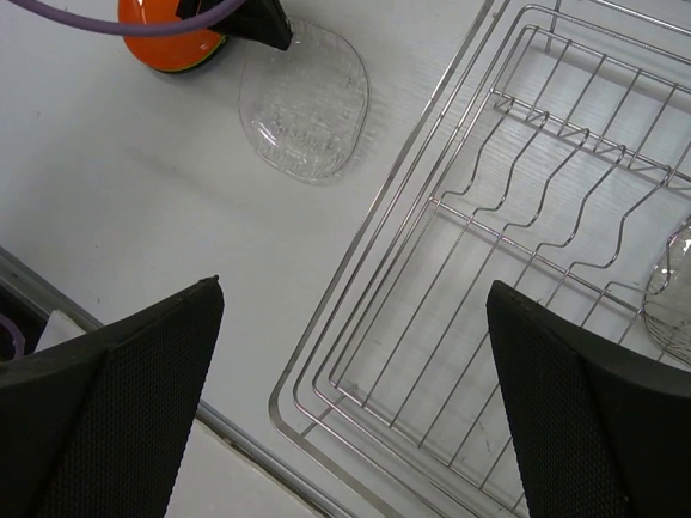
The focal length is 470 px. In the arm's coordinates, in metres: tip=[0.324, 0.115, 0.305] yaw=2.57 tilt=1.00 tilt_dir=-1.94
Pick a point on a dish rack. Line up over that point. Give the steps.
Dish rack: pixel (589, 116)
Where the gripper would land: (462, 282)
Error right in the image ≈ 0.111 m
Error up in the image ≈ 0.144 m
Image right, in the arm's axes = (cos(yaw), sin(yaw)) = (cos(2.57), sin(2.57)) = (-0.841, 0.541)
Image up, in the arm's axes = (-sin(yaw), cos(yaw)) = (-0.541, -0.841)
Move = error right * image right + error up * image up = 0.111 * (-0.841, 0.541) + 0.144 * (-0.541, -0.841) = (-0.171, -0.061) m
New position = tip + move = (0.324, 0.115) + (-0.171, -0.061) = (0.153, 0.054) m
Length of the move = sqrt((-0.171)^2 + (-0.061)^2) = 0.182 m
Lined up before moving (within 0.02 m)? 0.182 >= 0.02, so no
